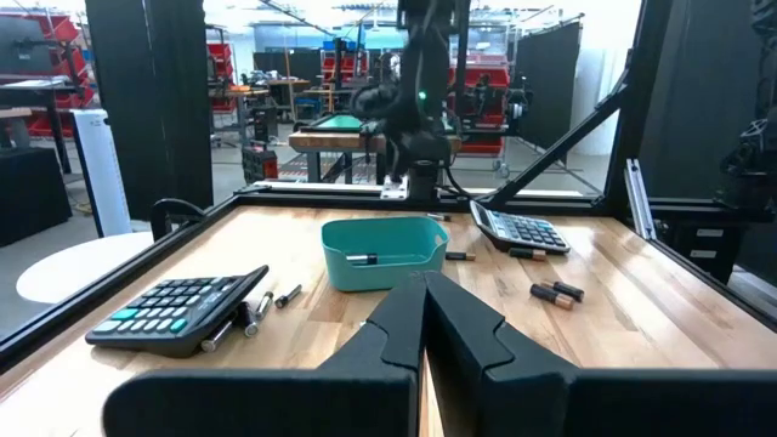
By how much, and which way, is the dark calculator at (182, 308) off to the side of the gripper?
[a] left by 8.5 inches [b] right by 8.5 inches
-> a
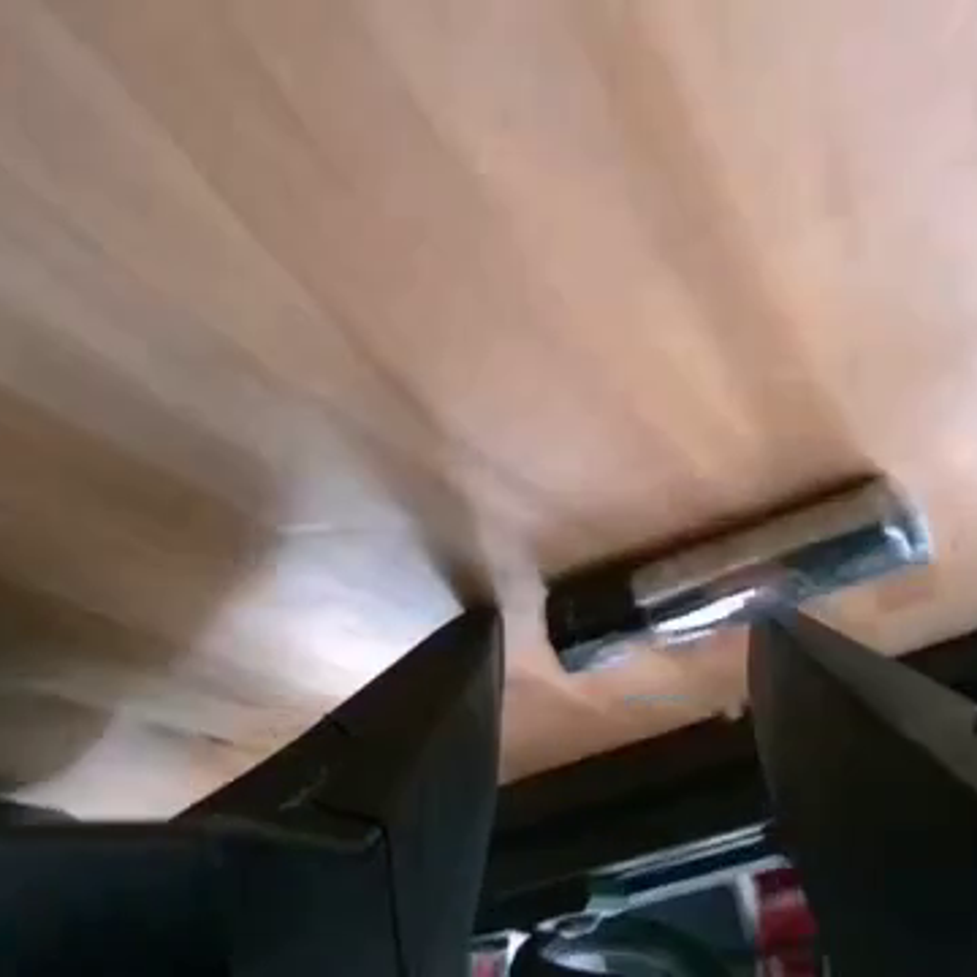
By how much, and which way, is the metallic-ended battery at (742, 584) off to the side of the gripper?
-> Right by 0.4 inches.
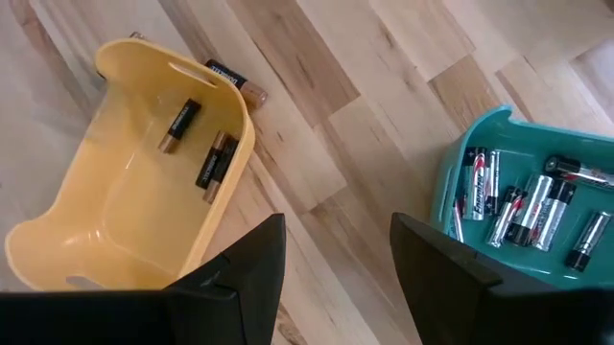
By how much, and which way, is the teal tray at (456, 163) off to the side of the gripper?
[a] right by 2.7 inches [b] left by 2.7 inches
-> a
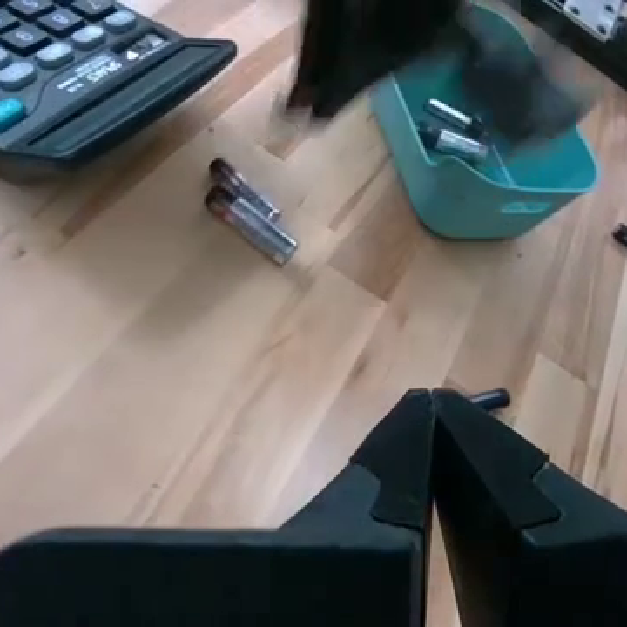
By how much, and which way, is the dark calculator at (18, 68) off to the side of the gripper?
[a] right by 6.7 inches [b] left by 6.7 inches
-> b
